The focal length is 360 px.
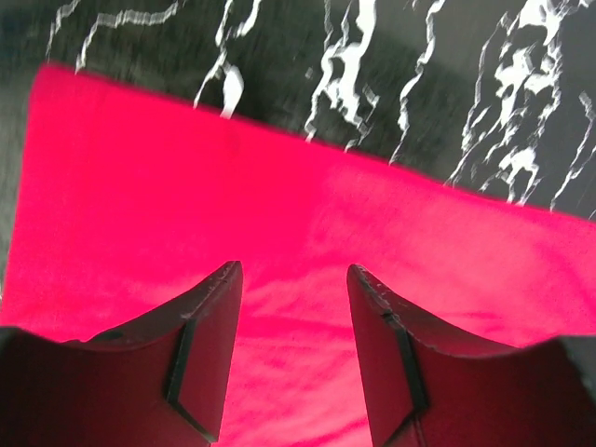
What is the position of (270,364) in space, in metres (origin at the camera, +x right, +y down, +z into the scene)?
(-0.018, 0.085, 0.224)

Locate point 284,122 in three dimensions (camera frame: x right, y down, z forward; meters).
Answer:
(-0.007, -0.052, 0.180)

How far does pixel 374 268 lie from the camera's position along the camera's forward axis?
0.715 feet

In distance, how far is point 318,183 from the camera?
191 mm

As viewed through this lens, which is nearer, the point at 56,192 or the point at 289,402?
the point at 56,192

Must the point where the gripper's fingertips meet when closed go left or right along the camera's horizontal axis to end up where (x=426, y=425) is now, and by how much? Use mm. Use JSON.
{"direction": "right", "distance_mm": 25}

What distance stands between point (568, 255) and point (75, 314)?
1.034ft

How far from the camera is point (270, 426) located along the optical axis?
0.241 metres

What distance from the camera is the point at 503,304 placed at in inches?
10.05

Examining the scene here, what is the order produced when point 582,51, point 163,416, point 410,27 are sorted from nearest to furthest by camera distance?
1. point 163,416
2. point 410,27
3. point 582,51

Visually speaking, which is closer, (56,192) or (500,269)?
(56,192)

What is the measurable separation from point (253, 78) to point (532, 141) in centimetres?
17.4

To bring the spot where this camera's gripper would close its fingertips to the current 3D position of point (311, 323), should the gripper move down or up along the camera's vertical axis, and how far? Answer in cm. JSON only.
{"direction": "down", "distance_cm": 3.9}

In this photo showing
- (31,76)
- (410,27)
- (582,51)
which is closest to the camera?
(31,76)

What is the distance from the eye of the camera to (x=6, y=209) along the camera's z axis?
0.531 feet

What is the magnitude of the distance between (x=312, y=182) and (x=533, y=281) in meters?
0.183

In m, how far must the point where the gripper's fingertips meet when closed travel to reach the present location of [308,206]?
0.054

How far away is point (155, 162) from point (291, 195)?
0.068m

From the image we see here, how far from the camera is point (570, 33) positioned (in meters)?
0.205

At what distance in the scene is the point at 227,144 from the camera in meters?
0.175

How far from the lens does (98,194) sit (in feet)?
0.552

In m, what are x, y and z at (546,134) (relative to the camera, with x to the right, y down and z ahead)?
(0.153, -0.057, 0.223)

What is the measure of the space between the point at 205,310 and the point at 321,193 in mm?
113

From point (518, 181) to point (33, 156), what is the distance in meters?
0.265

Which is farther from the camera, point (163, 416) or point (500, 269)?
point (500, 269)

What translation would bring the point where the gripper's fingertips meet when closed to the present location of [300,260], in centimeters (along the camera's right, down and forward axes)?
(0.2, -0.1, 5.5)

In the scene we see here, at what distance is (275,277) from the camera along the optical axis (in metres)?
0.204
